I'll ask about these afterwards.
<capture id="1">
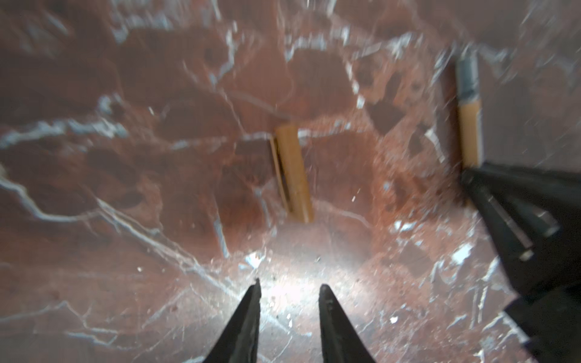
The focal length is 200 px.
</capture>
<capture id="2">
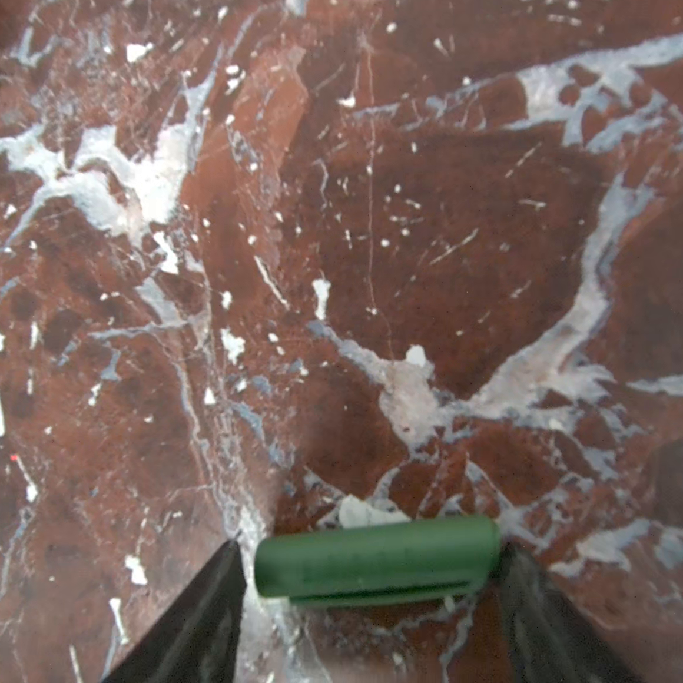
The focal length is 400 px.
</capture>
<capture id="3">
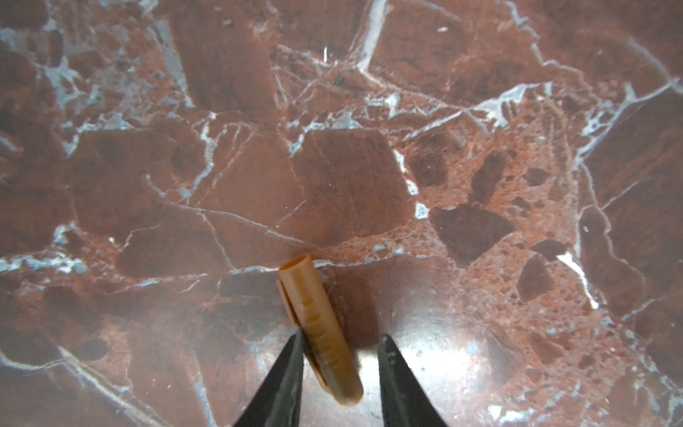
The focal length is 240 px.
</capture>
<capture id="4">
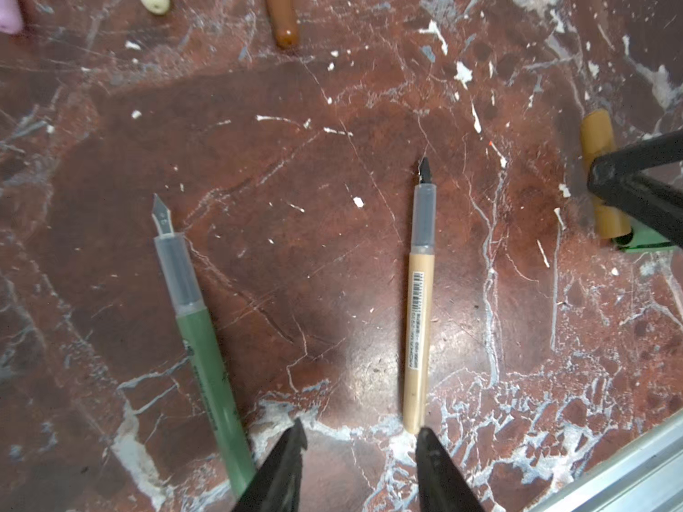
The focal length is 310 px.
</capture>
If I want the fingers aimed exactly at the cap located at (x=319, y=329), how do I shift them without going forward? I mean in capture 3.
0.3 inches to the left; 0.4 inches up
